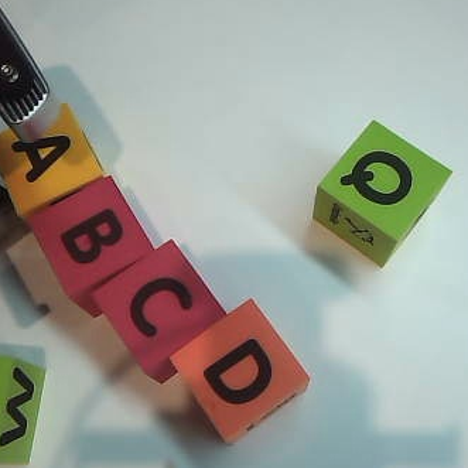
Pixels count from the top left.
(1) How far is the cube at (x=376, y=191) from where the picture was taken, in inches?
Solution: 13.4 in
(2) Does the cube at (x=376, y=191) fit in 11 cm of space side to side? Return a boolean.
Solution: true
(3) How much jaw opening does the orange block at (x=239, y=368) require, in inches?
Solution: 2.0 in
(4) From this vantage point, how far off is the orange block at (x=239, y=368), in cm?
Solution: 31.5 cm
